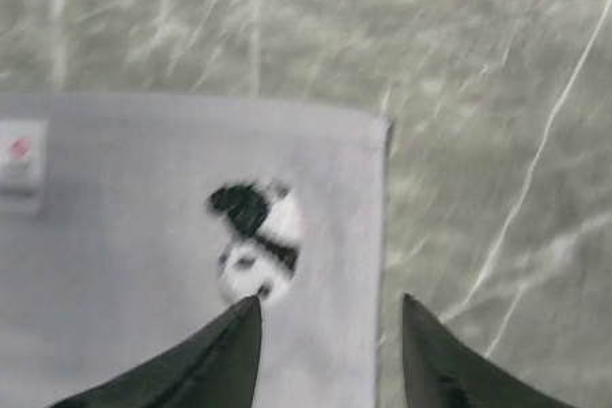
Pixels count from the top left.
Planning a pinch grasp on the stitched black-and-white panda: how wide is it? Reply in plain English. Roughly 0.040 m.
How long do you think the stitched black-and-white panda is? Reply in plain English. close to 0.060 m
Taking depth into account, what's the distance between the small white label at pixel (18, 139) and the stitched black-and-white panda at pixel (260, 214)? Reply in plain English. Estimated: 0.142 m.
